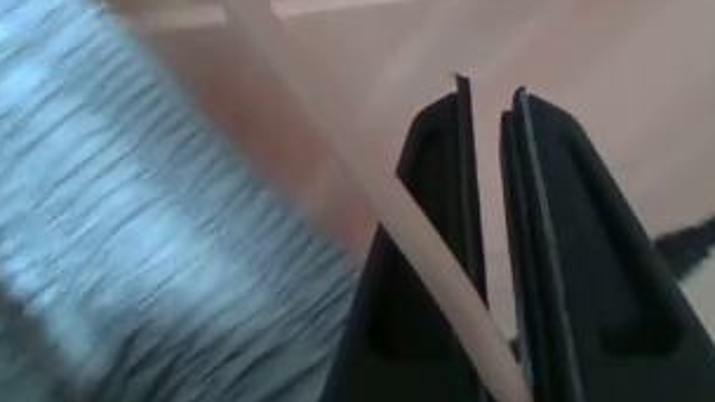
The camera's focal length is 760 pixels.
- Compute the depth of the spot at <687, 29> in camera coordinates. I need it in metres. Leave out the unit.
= 0.595
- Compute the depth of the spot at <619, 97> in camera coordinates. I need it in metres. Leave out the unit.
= 0.664
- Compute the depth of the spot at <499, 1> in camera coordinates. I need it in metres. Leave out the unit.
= 0.616
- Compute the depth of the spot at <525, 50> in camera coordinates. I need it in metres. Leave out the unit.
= 0.648
